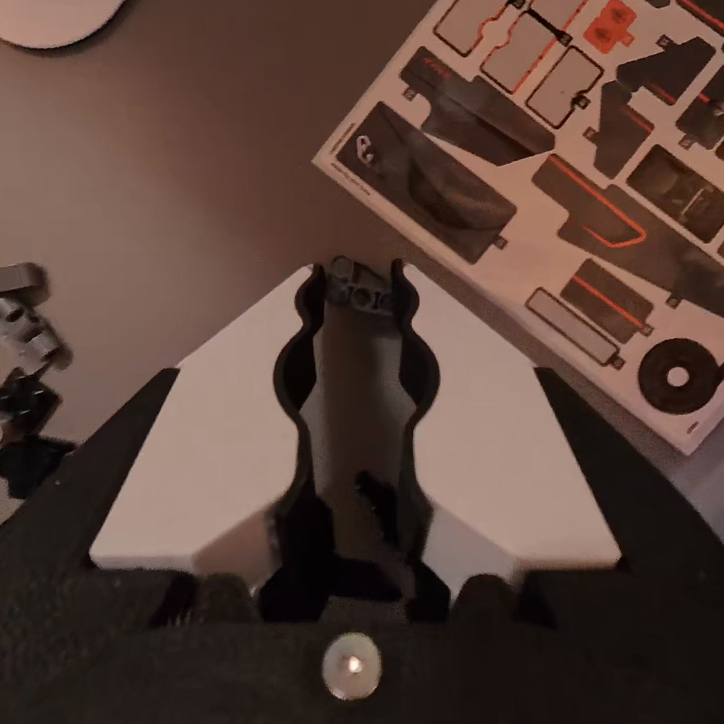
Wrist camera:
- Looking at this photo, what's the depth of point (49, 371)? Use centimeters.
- Point (49, 371) sits about 16.7 centimeters away.
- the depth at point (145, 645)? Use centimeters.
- Approximately 5.4 centimeters.
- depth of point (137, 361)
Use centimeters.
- Looks like 16.6 centimeters.
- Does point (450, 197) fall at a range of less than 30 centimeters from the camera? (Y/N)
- Y.
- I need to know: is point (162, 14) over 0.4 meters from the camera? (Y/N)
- N.
